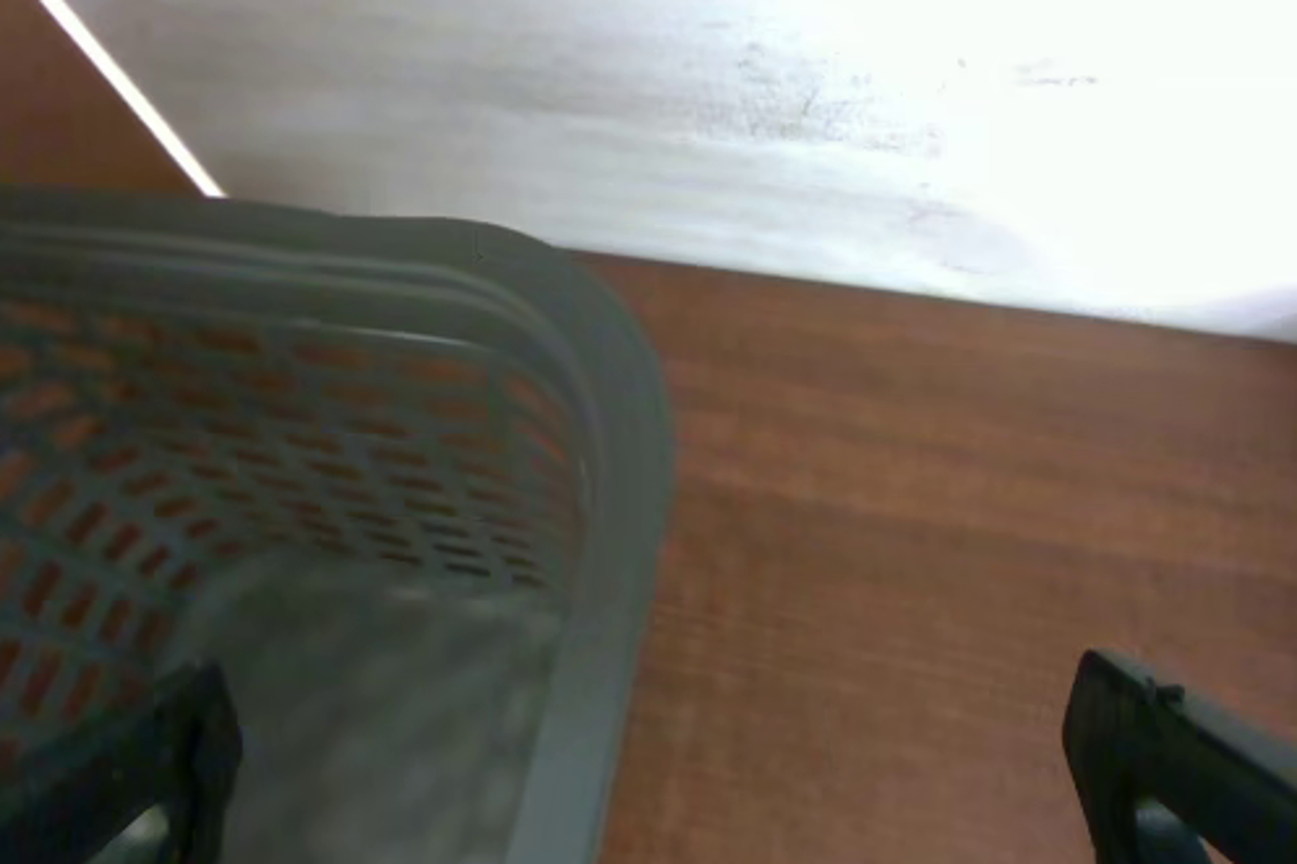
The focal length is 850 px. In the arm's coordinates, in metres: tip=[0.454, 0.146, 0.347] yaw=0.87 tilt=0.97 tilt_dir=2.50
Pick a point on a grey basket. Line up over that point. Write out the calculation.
Grey basket: pixel (176, 400)
Going straight down, the gripper lands at: (713, 836)
Error right in the image ≈ -0.194 m
Error up in the image ≈ 0.136 m
Image right, in the arm's axes = (cos(yaw), sin(yaw)) = (cos(0.87), sin(0.87)) = (0.645, 0.764)
Image up, in the arm's axes = (-sin(yaw), cos(yaw)) = (-0.764, 0.645)
Move = error right × image right + error up × image up = -0.194 × (0.645, 0.764) + 0.136 × (-0.764, 0.645) = (-0.229, -0.060) m
Goal = tip + move = (0.454, 0.146) + (-0.229, -0.060) = (0.225, 0.086) m
Distance to move = √((-0.229)² + (-0.060)²) = 0.237 m
Lined up before the move (within 0.02 m)? 0.237 ≥ 0.02, so no
